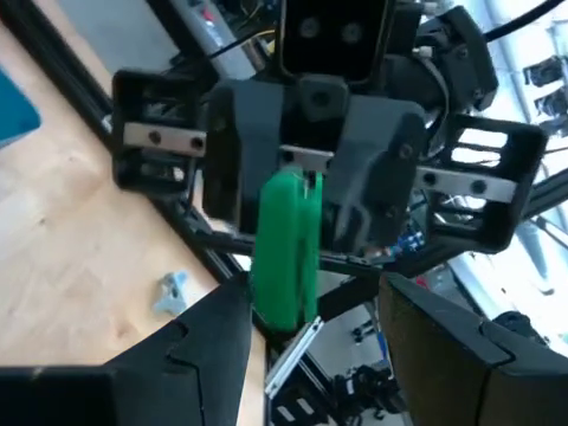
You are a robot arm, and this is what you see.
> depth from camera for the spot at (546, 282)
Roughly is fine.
Roughly 3822 mm from the viewpoint.
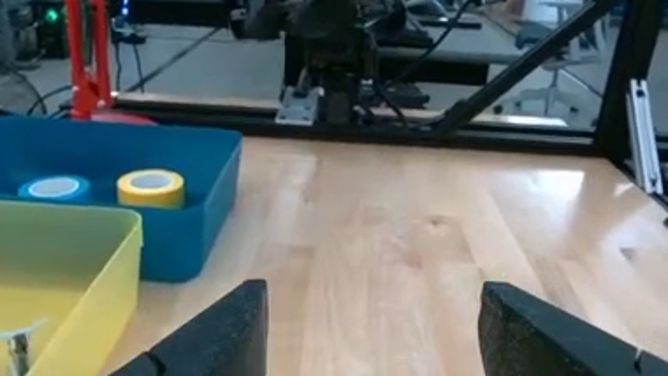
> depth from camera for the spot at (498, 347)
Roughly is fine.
Roughly 96 mm from the viewpoint.
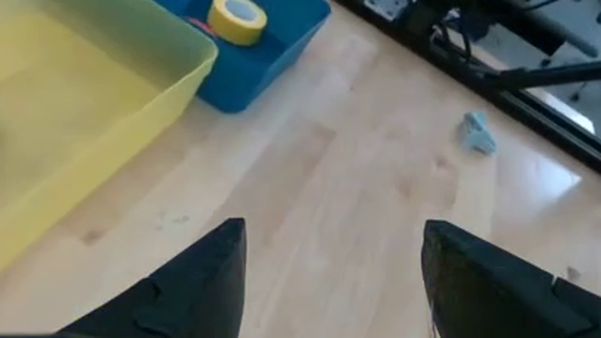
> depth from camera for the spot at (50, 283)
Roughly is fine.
Roughly 269 mm from the viewpoint.
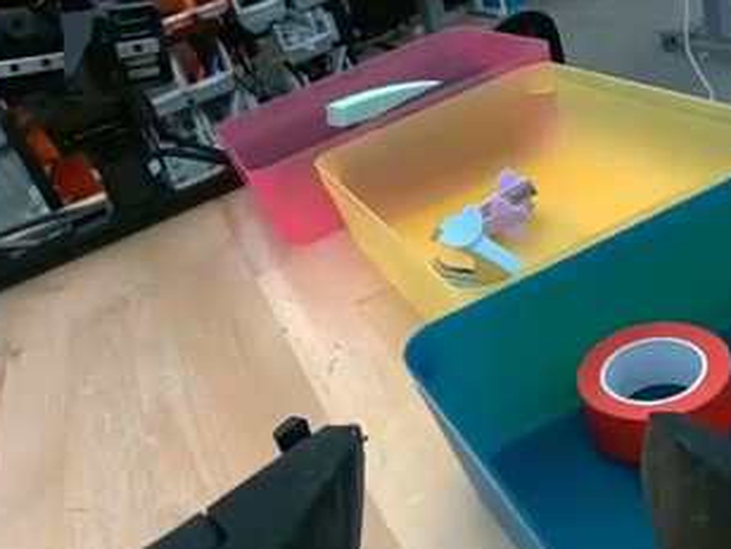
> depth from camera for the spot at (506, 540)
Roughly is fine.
Roughly 278 mm from the viewpoint.
